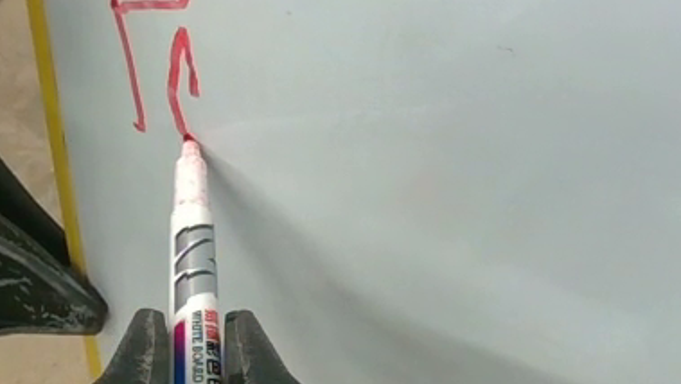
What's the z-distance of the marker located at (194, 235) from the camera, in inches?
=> 6.2 in
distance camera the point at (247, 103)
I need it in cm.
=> 19.2 cm
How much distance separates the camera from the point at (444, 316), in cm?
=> 18.8 cm
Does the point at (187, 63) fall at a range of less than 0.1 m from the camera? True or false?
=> false
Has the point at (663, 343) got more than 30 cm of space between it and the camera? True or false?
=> false
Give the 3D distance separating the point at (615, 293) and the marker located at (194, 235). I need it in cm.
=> 8.8 cm
